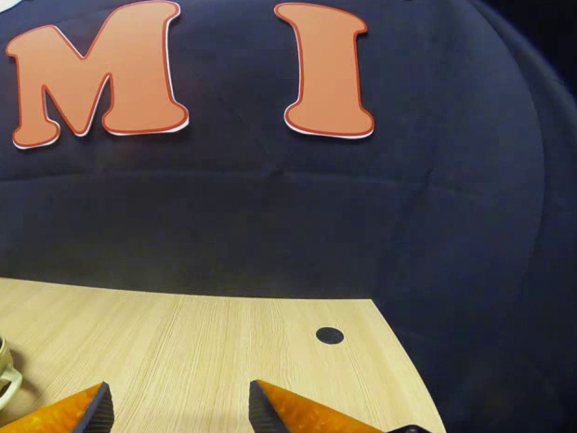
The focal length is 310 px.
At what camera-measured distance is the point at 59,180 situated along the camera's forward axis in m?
0.446

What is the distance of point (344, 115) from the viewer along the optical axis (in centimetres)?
48.3

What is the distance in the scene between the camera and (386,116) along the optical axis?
0.495m

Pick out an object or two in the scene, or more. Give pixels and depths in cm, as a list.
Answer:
- light wooden table [190,380]: 36.4 cm
- black cloth wall [228,222]: 52.7 cm

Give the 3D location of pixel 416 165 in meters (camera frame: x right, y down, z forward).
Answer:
(0.245, -0.114, 0.533)

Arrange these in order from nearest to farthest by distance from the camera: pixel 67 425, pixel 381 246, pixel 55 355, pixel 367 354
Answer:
pixel 67 425, pixel 55 355, pixel 367 354, pixel 381 246

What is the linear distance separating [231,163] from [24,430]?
473mm

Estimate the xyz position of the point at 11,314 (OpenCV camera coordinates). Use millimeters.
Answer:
(-558, 211, 408)

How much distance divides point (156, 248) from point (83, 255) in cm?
16.6

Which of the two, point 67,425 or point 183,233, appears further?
point 183,233

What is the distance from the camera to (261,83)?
44.6cm

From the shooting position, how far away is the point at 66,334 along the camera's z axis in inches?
15.80

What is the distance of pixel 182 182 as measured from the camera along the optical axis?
19.17 inches

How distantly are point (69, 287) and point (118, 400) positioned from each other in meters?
0.399

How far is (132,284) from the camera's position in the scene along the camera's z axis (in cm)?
55.5

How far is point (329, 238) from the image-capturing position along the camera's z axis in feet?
1.853

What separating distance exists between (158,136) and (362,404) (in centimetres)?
55.7

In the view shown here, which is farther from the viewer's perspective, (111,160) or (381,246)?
(381,246)
